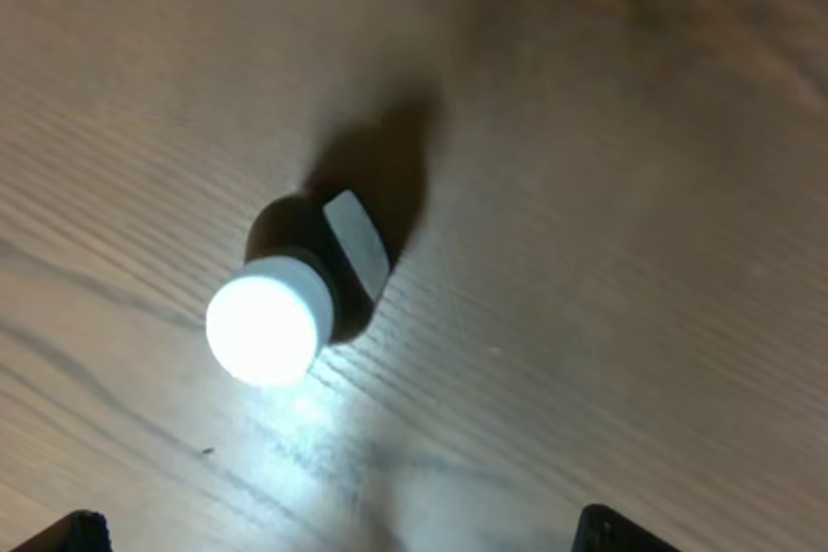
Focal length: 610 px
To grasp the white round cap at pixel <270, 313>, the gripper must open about 3 cm.
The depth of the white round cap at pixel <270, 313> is 14 cm.
